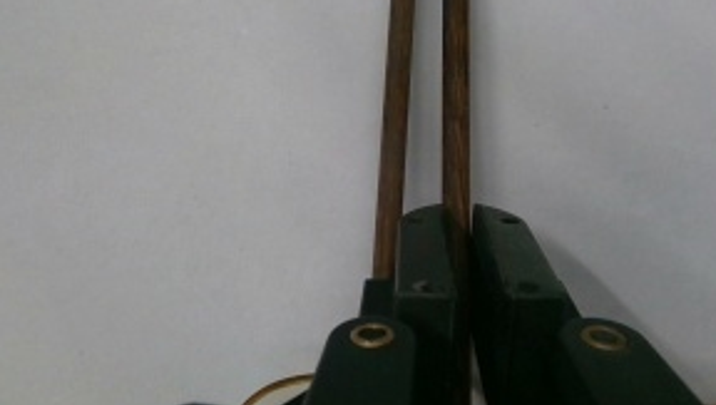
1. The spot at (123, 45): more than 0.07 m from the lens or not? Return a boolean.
true
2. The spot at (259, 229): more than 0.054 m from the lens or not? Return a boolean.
true
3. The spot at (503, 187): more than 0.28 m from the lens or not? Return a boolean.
false
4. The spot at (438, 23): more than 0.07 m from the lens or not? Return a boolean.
true
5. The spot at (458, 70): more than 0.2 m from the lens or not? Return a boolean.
false
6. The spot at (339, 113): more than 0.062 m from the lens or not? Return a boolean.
true
